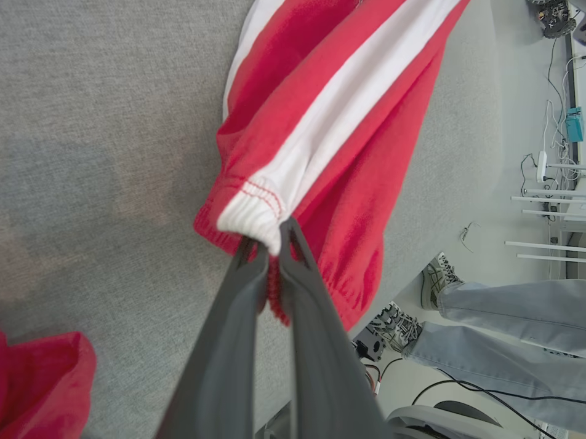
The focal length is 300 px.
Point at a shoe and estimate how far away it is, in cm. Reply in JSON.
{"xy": [440, 276], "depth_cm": 91.0}
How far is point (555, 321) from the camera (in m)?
0.632
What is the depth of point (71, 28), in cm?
13.8
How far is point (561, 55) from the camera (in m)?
2.609
